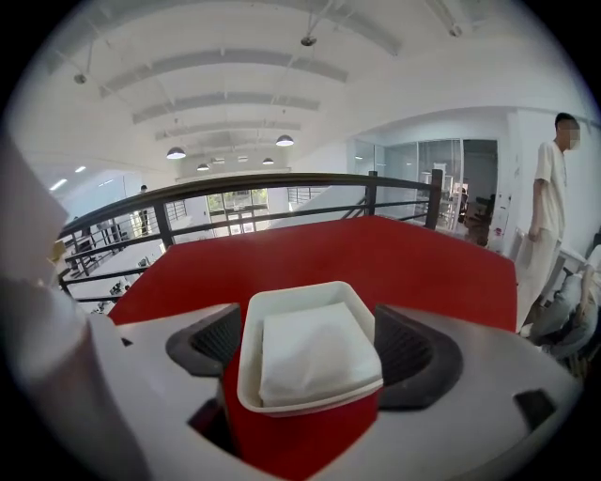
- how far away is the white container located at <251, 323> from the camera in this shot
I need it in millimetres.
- about 137 millimetres
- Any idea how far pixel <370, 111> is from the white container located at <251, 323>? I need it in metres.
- about 3.774 metres
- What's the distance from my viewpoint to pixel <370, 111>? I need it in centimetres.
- about 224.2 centimetres
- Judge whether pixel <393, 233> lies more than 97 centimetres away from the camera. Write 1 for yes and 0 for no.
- 0
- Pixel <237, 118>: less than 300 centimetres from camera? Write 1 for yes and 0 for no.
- 0
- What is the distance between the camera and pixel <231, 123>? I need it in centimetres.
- about 396.2 centimetres
